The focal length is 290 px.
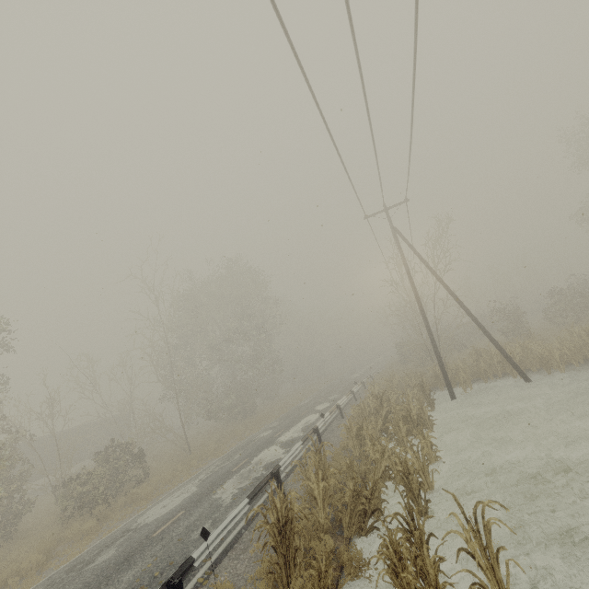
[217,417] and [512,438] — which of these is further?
[217,417]

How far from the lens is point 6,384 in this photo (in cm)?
1759

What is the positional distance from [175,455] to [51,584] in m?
16.5

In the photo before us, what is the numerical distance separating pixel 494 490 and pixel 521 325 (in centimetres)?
2388

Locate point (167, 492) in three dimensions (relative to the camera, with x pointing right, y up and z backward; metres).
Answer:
(-6.92, -10.85, -16.11)

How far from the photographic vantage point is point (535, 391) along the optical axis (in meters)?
14.2

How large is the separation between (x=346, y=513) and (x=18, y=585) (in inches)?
498

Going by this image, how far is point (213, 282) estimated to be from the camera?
32469 mm

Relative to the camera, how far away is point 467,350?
29031 millimetres

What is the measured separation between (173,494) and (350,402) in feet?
47.6

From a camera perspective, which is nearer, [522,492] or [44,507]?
[522,492]

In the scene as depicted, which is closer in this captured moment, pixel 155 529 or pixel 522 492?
pixel 522 492

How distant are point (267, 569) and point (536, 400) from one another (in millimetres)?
13134

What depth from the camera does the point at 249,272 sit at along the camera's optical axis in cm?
3484

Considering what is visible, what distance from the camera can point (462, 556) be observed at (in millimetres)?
6395

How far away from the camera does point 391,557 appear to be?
527cm

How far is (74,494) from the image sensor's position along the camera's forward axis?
50.6 ft

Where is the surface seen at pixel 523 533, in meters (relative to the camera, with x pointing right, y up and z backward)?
(5.02, -5.24, -6.46)

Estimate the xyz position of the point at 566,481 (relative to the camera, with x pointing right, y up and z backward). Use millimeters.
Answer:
(7002, -4822, -7582)

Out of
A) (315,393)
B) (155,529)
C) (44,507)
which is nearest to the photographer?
(155,529)

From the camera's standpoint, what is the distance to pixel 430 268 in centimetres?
1775

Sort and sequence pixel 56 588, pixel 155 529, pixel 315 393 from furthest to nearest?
pixel 315 393
pixel 155 529
pixel 56 588
